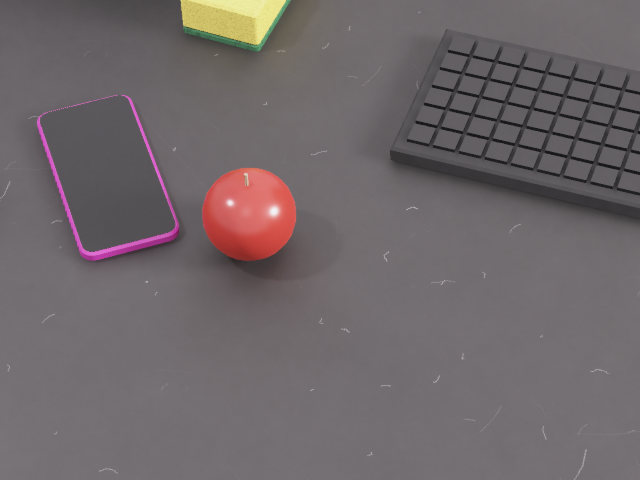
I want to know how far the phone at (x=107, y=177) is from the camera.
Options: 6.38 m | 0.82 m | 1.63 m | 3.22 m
1.63 m
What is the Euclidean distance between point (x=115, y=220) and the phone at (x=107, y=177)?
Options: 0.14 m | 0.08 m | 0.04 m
0.04 m
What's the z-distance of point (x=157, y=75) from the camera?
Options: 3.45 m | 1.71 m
1.71 m
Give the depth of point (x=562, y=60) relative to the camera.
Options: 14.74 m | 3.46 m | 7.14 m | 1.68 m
1.68 m
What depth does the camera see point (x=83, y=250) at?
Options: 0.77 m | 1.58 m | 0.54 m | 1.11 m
1.58 m
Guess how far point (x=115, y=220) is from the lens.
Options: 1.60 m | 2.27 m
1.60 m
